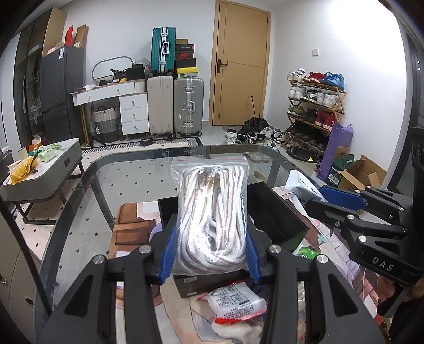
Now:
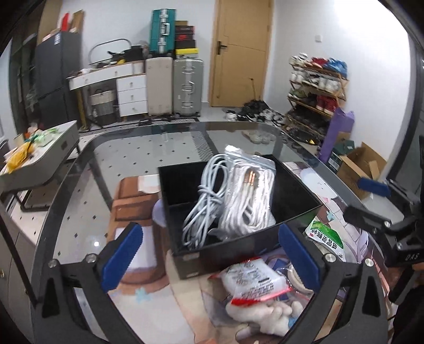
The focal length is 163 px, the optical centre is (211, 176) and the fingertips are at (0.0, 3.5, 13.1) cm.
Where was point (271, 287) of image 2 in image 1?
[251, 308]
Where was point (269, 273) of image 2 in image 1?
[249, 296]
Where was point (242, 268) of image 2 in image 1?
[225, 291]
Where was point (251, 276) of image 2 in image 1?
[233, 298]
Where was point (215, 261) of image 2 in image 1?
[203, 284]
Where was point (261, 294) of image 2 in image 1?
[241, 314]
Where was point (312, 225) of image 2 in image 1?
[299, 251]
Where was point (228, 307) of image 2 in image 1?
[213, 325]
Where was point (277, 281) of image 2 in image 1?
[257, 303]
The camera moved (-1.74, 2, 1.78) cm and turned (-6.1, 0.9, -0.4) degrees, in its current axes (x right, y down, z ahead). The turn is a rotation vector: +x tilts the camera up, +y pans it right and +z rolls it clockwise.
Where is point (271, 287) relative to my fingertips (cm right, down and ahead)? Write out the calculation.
Same point in image 1: (251, 308)
Lens distortion: too large to triangulate
Depth by eye ≈ 11.7 cm
Right of the camera ≈ 5.5 cm
Down from the camera ≈ 10.3 cm
From the fingertips = (right, down, depth) - fingertips = (5.5, 10.3, 11.7) - (0.0, 3.5, 13.1) = (5.5, 6.8, -1.4) cm
Between the fingers? no
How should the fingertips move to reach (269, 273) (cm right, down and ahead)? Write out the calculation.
Same point in image 1: (249, 296)
Lens distortion: too large to triangulate
Depth by eye ≈ 13.2 cm
Right of the camera ≈ 5.7 cm
Down from the camera ≈ 9.6 cm
From the fingertips = (right, down, depth) - fingertips = (5.7, 9.6, 13.2) - (0.0, 3.5, 13.1) = (5.7, 6.1, 0.1) cm
Between the fingers? no
